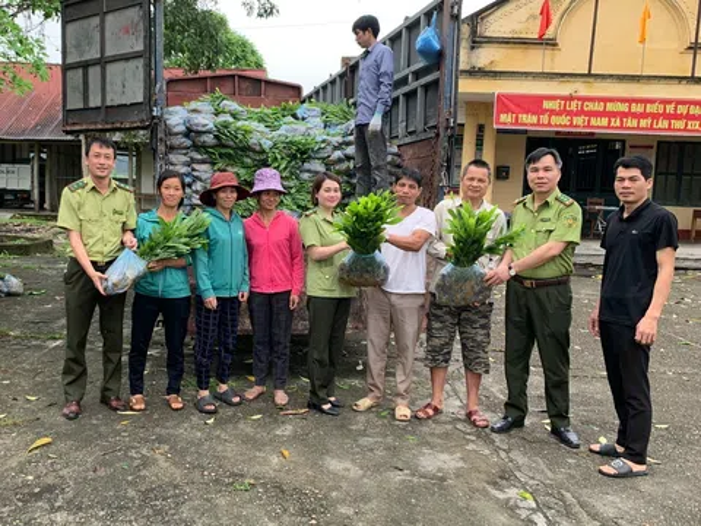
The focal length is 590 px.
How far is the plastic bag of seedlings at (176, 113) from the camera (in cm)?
572.3
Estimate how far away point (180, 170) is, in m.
5.566
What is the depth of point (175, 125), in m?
5.531
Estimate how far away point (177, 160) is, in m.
5.543
